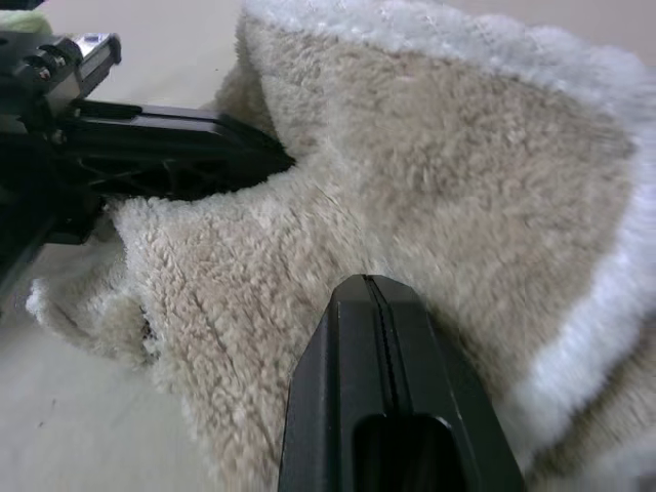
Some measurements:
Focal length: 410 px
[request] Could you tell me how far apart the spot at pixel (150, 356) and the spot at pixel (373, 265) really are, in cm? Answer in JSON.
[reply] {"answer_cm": 5.6}
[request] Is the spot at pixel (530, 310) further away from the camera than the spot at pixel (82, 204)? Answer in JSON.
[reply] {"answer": false}
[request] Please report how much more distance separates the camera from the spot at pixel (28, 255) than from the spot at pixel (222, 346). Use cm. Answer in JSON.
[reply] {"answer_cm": 3.3}
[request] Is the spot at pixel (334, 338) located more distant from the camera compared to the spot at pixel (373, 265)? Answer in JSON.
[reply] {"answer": false}
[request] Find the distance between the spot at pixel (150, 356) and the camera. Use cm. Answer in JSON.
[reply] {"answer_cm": 9.5}
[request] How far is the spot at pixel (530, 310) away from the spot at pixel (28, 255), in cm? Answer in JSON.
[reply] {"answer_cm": 13.2}
